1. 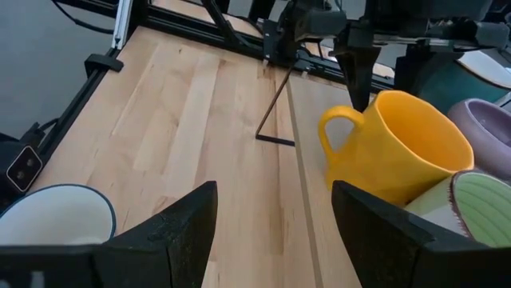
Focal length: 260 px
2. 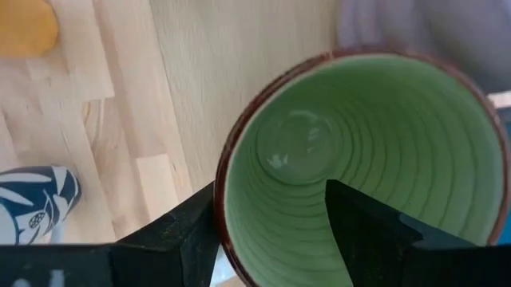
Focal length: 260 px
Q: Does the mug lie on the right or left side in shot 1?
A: right
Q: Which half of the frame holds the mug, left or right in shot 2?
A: left
